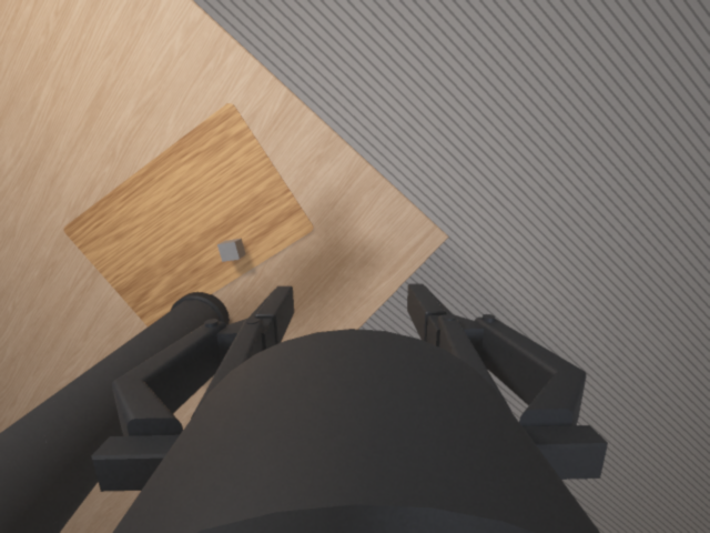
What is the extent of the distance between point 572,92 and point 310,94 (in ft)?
2.947

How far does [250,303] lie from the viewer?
0.512 m

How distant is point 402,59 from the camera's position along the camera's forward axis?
1042mm

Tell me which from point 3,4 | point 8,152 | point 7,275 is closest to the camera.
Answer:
point 3,4

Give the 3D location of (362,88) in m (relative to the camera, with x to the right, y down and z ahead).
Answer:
(0.025, -0.614, 1.070)

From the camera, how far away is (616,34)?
1.004m

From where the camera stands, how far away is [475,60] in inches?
40.80

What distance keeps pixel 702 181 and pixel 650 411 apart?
101.6 centimetres

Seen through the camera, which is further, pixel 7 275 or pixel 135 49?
pixel 7 275

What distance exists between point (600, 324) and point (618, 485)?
93.1cm

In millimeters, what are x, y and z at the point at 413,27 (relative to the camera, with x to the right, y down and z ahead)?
(190, -781, 1014)

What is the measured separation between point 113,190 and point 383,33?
0.972 m

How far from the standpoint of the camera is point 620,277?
1238 mm

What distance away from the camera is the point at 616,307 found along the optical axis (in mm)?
1275

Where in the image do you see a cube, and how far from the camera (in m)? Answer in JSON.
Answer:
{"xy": [231, 250], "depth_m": 0.456}

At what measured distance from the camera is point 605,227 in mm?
1183

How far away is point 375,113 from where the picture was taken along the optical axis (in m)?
1.092

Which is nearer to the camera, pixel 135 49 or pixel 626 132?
pixel 135 49
